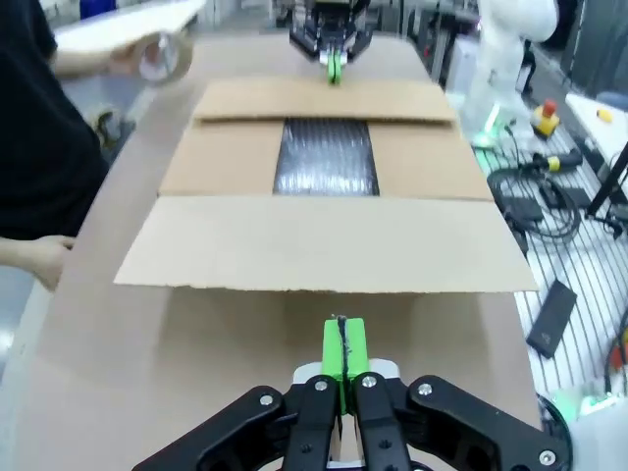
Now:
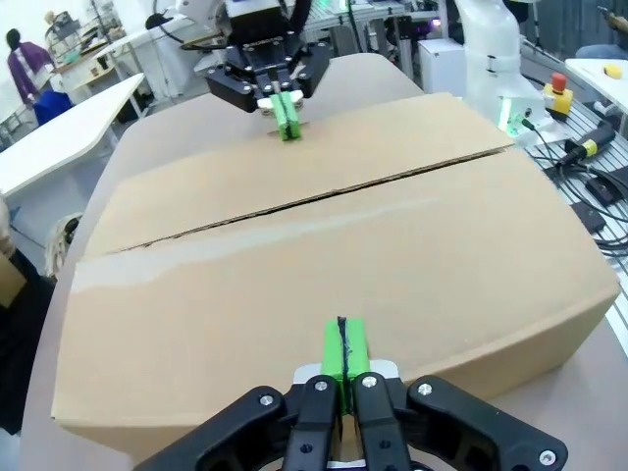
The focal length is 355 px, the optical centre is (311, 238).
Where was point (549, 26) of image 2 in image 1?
[583, 64]
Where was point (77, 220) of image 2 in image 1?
[111, 114]
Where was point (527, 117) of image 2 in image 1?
[510, 125]
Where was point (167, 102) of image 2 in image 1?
[208, 27]
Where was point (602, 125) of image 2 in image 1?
[574, 151]
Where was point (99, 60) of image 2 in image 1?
out of view
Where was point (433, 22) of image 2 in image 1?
[476, 25]
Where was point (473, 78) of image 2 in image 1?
[476, 83]
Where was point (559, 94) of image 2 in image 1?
[547, 118]
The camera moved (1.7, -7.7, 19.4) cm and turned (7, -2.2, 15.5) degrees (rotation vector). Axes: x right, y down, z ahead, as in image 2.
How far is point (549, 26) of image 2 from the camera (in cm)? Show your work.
Same point in image 1: (583, 64)
Lens distortion: too large to triangulate
Depth ≈ 241.1 cm
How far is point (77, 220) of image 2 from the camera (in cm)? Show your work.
Same point in image 1: (111, 114)
Lens distortion: too large to triangulate
Depth ≈ 121.8 cm
